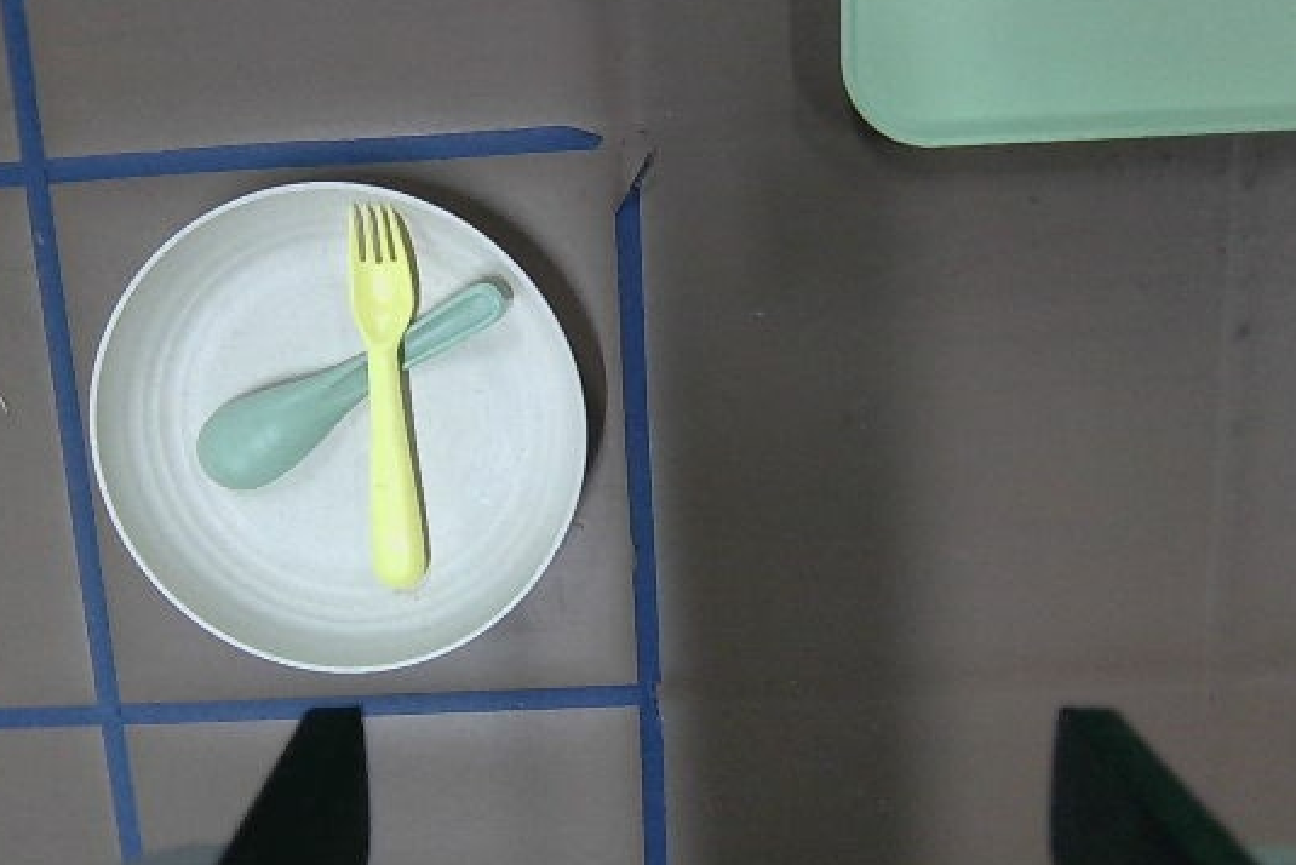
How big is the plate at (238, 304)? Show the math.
True span ≈ 20.2 cm
Edge pixels: (160, 248), (515, 603)
Span in pixels = √((515 - 160)² + (603 - 248)²) = 502 px
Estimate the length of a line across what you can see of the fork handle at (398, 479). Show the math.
True span ≈ 10.4 cm
Edge pixels: (396, 345), (400, 587)
Span in pixels = √((400 - 396)² + (587 - 345)²) = 242 px
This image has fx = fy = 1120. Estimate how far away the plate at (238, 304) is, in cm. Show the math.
Distance = focal length · true span / span in pixels = 1120 · 20.2 / 502 = 45.1 cm
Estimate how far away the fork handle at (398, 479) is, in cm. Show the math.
Distance = focal length · true span / span in pixels = 1120 · 10.4 / 242 = 48.1 cm
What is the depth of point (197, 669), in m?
0.496
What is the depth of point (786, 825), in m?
0.499
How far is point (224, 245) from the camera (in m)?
0.453
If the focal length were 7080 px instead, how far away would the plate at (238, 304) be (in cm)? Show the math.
Distance = focal length · true span / span in pixels = 7080 · 20.2 / 502 = 284.9 cm
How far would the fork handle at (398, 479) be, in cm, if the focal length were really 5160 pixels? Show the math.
Distance = focal length · true span / span in pixels = 5160 · 10.4 / 242 = 221.8 cm
